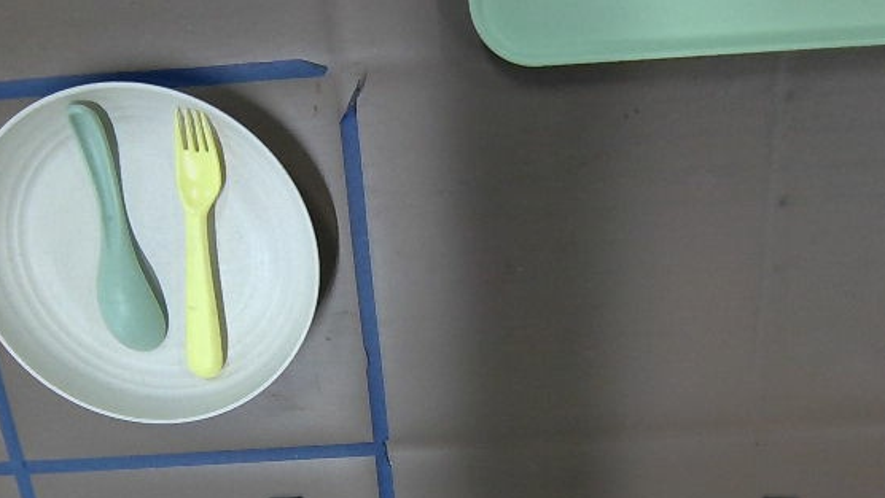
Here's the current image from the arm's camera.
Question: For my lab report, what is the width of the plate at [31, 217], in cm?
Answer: 20.2

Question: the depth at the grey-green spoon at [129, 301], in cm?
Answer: 44.8

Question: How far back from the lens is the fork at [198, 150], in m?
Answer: 0.411

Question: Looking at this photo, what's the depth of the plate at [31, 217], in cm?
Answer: 43.8

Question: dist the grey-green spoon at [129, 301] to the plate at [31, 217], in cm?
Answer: 7.5

